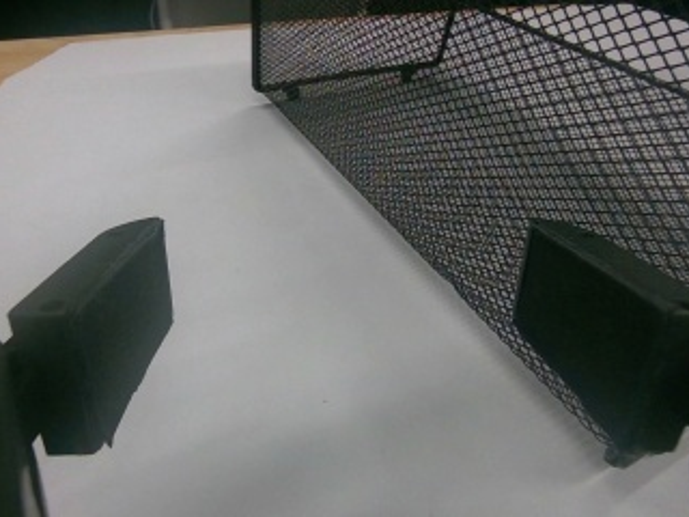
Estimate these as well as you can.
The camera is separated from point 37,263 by 7.9 inches.
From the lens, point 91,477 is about 5.5 inches away.
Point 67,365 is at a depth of 2.7 inches.
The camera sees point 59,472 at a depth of 5.4 inches.
